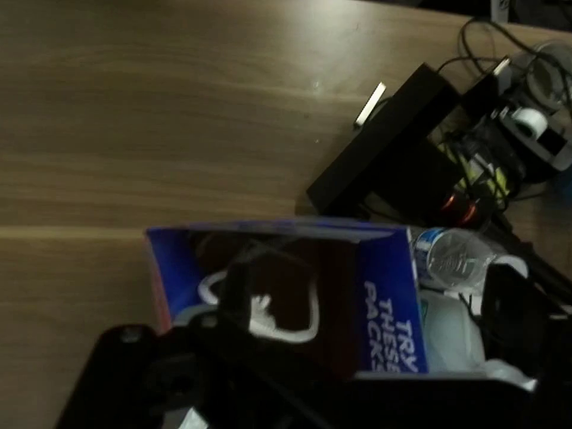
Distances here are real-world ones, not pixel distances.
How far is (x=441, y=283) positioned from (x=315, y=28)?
0.32 metres

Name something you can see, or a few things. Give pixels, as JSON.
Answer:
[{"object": "white cord", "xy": [286, 336]}]

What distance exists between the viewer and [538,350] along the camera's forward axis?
0.418 feet

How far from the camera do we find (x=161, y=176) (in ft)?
1.55

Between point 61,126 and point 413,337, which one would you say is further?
point 61,126

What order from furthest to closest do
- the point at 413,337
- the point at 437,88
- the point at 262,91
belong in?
1. the point at 262,91
2. the point at 437,88
3. the point at 413,337

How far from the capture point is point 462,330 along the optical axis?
42.4 cm

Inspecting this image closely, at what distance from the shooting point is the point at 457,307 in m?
0.44

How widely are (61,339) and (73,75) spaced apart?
27.3 centimetres

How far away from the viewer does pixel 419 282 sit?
43.9 centimetres

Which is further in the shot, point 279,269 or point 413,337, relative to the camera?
point 279,269

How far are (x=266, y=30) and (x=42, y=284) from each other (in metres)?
0.37

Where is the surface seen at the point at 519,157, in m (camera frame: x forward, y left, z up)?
(0.537, -0.286, 0.070)

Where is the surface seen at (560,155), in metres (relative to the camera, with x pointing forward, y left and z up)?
(0.526, -0.331, 0.071)

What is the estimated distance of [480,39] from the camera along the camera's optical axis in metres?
0.57

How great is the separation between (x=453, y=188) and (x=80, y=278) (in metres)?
0.41

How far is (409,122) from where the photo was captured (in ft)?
1.41

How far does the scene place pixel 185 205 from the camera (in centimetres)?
47.8
